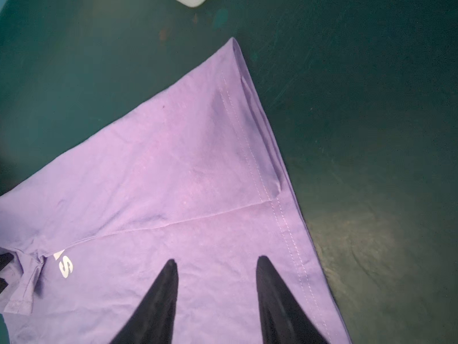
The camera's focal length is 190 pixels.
The hem @ (279, 208) has a depth from the camera of 6.9 inches.
Relative to the gripper, the hem @ (279, 208) is on the right.
